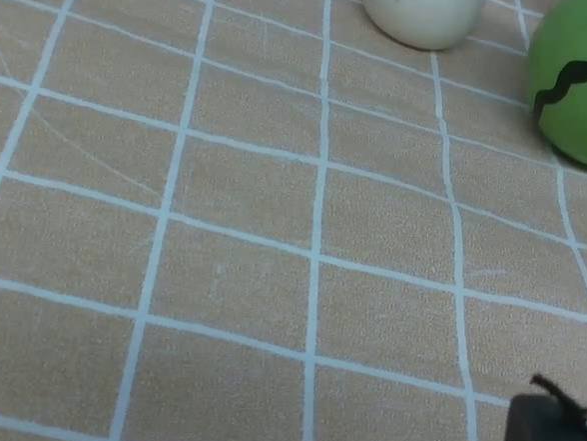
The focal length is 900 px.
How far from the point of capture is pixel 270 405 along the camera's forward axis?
9.20 inches

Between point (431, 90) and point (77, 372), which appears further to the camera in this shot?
point (431, 90)

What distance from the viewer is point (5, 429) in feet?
0.676

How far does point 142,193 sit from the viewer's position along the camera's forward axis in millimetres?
271

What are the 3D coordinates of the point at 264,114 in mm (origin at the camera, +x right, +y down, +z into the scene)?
(-10, -37, 315)

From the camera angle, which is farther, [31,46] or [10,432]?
[31,46]

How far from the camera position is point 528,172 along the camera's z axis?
0.343m

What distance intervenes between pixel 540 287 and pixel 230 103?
0.122 metres

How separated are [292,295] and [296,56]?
0.395 feet

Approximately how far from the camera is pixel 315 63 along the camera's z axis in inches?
13.69

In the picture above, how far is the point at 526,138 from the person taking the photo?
14.14 inches

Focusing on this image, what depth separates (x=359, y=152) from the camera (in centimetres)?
31.8

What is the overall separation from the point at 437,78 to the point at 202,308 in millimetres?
168

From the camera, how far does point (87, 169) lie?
10.62 inches

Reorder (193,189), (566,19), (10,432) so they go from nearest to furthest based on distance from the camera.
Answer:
(10,432), (193,189), (566,19)

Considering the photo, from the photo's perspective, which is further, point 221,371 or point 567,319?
point 567,319

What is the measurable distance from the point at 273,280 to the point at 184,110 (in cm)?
7.4

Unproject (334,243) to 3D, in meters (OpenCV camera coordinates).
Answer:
(0.013, 0.007, 0.282)

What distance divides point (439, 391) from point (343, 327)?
0.032 meters

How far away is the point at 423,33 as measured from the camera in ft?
1.211

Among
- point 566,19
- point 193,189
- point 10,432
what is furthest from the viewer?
point 566,19

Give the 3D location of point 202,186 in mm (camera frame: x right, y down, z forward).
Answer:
(-29, -11, 281)

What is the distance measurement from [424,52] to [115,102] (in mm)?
145
